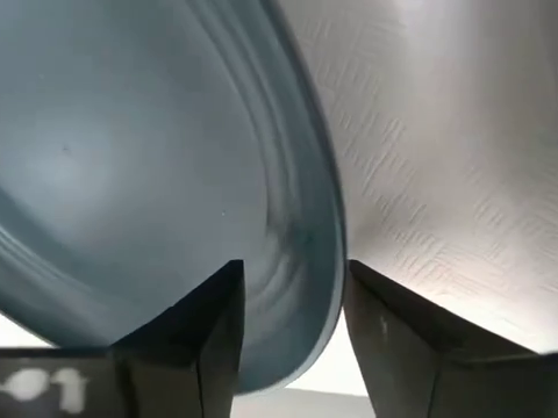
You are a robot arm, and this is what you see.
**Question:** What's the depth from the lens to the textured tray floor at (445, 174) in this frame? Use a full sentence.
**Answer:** The z-distance from the camera to the textured tray floor at (445, 174) is 8 centimetres.

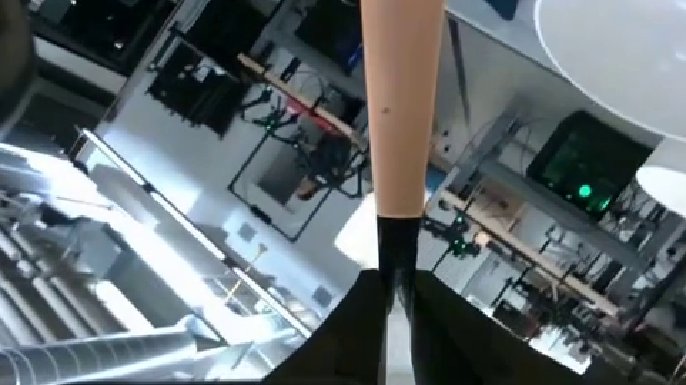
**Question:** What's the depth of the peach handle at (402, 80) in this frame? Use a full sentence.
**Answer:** The z-distance from the camera to the peach handle at (402, 80) is 8 centimetres.

